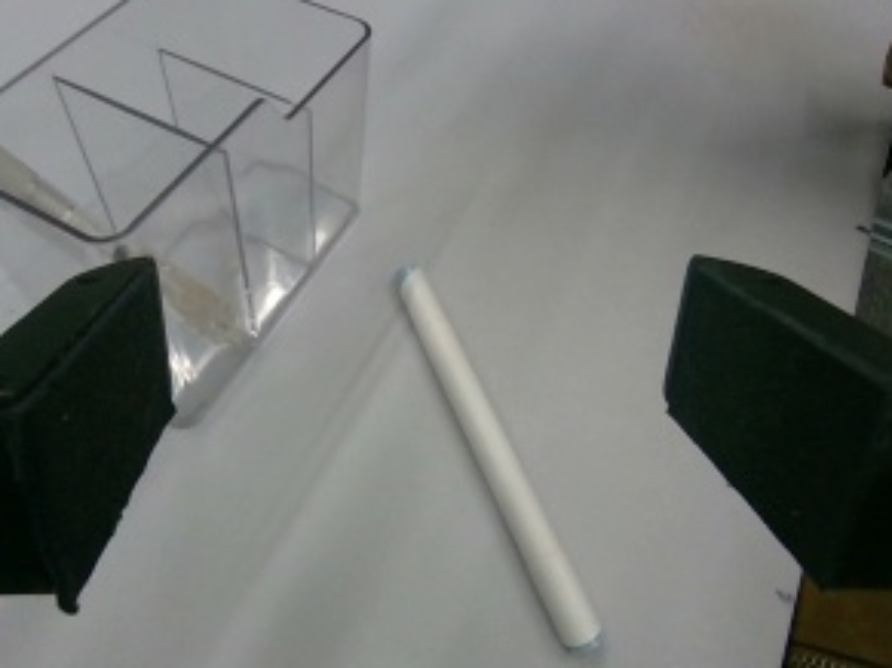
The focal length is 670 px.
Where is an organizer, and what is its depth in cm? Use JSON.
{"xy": [213, 160], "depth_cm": 16.9}
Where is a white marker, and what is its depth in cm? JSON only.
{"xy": [553, 574], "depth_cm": 20.3}
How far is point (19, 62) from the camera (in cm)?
33.9
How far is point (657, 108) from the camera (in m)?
0.345
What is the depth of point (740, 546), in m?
0.221
